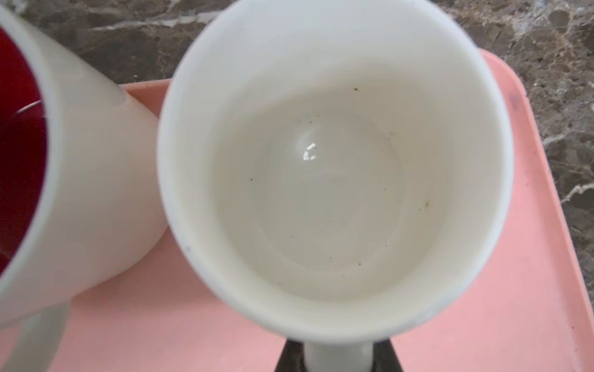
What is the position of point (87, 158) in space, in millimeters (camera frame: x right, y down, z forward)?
(-50, -7, 80)

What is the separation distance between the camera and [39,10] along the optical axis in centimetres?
17.2

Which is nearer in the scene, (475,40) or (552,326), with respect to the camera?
(552,326)

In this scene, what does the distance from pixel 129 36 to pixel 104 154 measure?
114 millimetres

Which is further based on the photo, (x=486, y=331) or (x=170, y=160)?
(x=486, y=331)

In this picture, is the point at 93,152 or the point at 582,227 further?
the point at 582,227

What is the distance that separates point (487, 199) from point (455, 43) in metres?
0.036

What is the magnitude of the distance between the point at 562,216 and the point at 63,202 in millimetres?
209

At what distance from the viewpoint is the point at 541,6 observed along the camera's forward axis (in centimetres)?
17.8

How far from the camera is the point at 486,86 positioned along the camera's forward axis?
64 millimetres

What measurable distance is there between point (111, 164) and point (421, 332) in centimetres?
14.7

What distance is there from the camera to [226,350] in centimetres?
14.6

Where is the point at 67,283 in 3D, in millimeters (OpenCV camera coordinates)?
(-62, 25, 93)

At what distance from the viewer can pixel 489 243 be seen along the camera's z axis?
0.059 meters

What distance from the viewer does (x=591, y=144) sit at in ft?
0.543

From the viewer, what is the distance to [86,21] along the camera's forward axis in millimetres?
171

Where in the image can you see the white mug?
(328, 158)

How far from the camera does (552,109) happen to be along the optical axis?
168 mm
